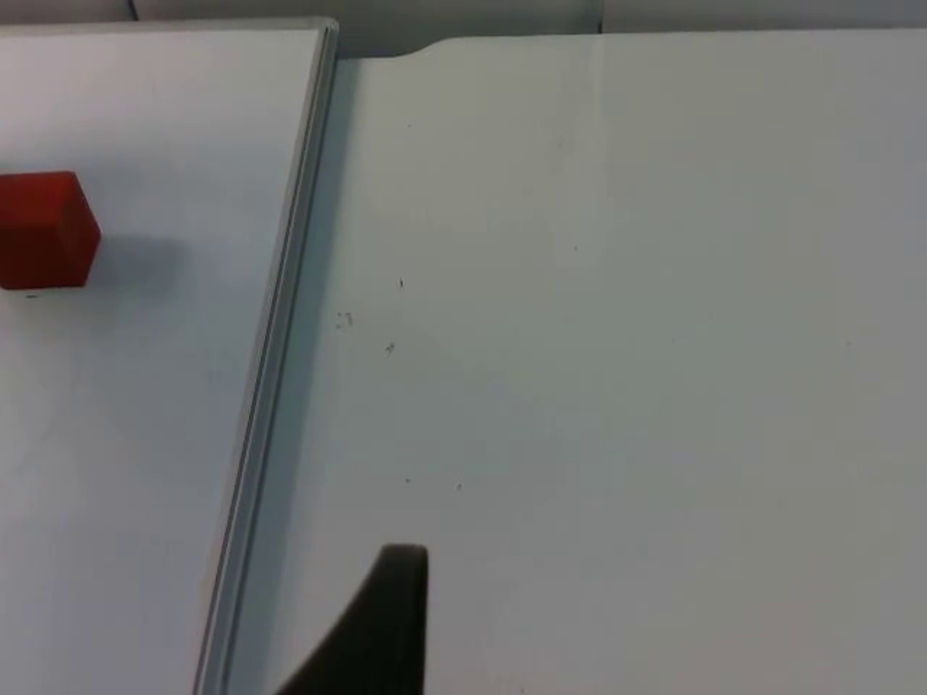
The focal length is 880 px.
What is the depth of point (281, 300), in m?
0.53
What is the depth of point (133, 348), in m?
0.51
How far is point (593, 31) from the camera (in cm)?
74.5
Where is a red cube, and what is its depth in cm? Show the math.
Position in the image: (47, 232)
Endpoints: (49, 173), (49, 287)
Apparent span = 287 - 173 = 114 px
Actual span ≈ 6.8 cm
Depth = focal length × actual span / apparent span = 880 × 6.8 / 114 = 52.5 cm
